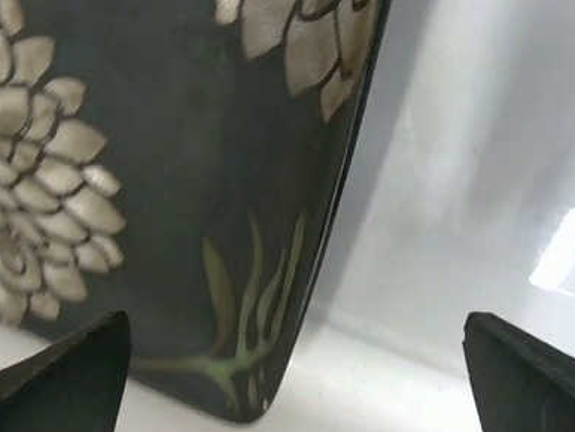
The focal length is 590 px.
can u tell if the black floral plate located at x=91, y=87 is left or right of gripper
left
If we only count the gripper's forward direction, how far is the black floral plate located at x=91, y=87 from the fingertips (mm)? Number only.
60
